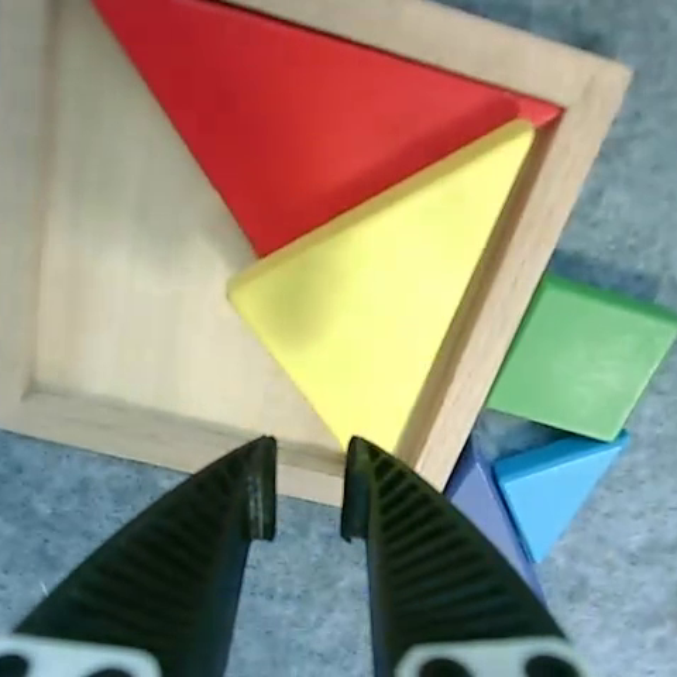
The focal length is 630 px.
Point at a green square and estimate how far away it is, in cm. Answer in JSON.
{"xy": [590, 346], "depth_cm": 14.8}
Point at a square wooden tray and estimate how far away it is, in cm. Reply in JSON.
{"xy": [119, 353], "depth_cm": 16.1}
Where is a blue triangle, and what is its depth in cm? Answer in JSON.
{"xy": [546, 483], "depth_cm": 16.8}
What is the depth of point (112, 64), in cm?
13.0
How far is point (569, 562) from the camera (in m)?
0.192
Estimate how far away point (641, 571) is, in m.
0.193
